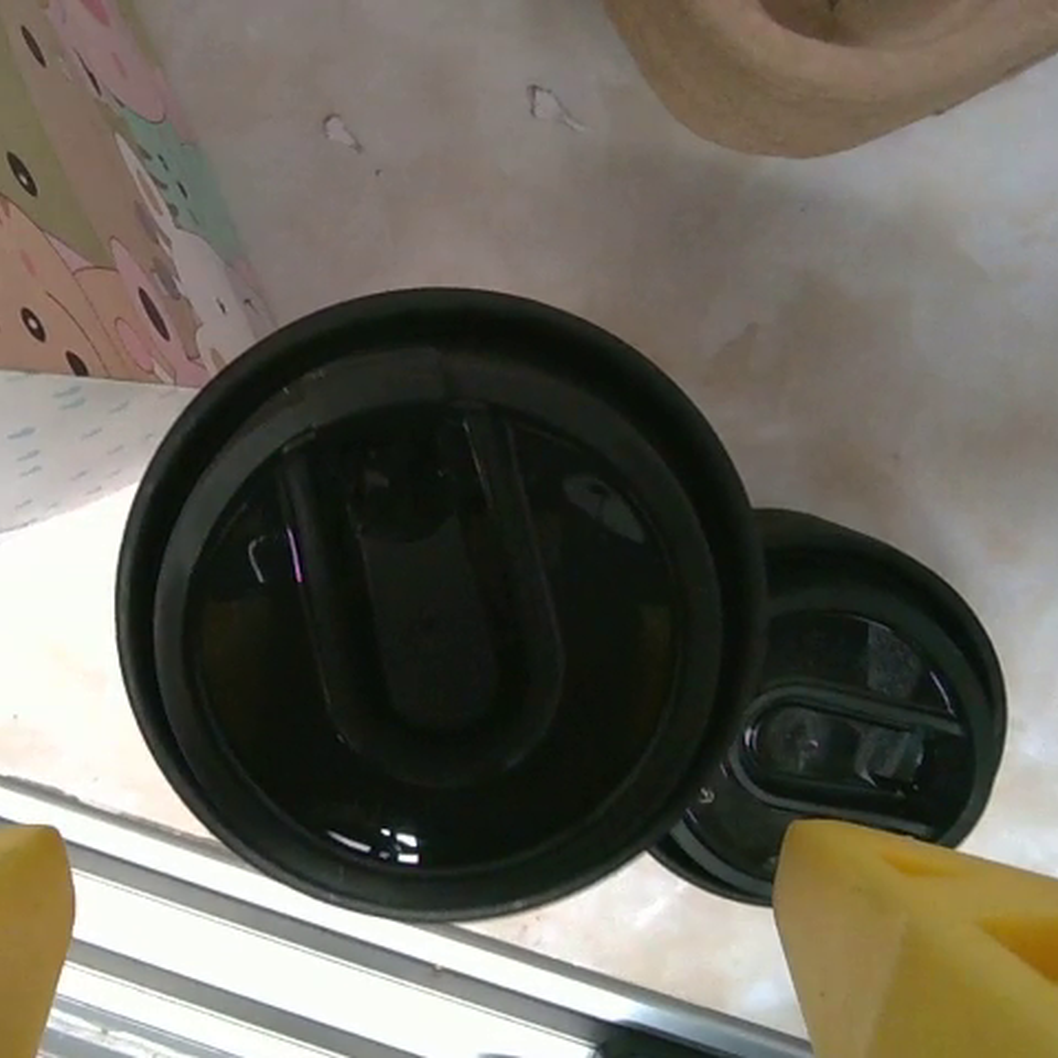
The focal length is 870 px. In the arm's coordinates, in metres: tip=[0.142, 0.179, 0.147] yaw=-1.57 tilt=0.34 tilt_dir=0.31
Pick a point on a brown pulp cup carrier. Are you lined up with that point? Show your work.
Brown pulp cup carrier: at (794, 78)
Spot straight below the gripper: (438, 796)
Offset right in the picture ≈ 0.052 m
Offset up in the picture ≈ 0.101 m
Picture right, in the arm's axes = (cos(yaw), sin(yaw)) = (cos(-1.57), sin(-1.57)) = (0.001, -1.000)
Picture up, in the arm's axes = (-sin(yaw), cos(yaw)) = (1.000, 0.001)
Move = offset right * picture right + offset up * picture up = 0.052 * (0.001, -1.000) + 0.101 * (1.000, 0.001) = (0.101, -0.052) m
Target = tip + move = (0.142, 0.179) + (0.101, -0.052) = (0.243, 0.127) m
Distance to move = sqrt(0.101^2 + (-0.052)^2) = 0.114 m
Lined up (within 0.02 m)? 0.114 >= 0.02, so no
